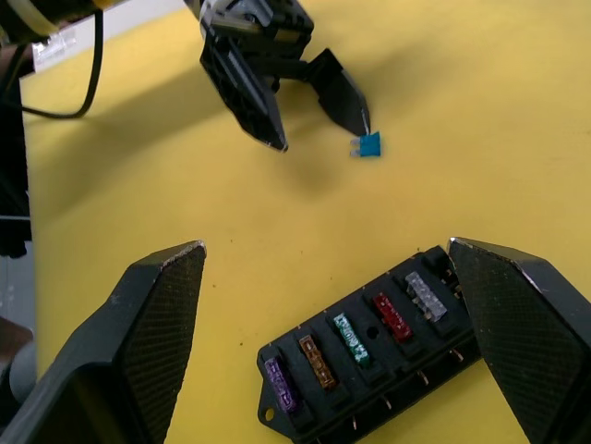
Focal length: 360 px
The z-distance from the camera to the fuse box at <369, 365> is 5.5in.
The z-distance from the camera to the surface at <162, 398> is 2.8in.
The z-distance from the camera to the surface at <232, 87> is 8.1in.
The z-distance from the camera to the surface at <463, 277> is 3.8in.
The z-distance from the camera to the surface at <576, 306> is 2.5in.
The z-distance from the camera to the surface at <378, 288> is 6.3in.
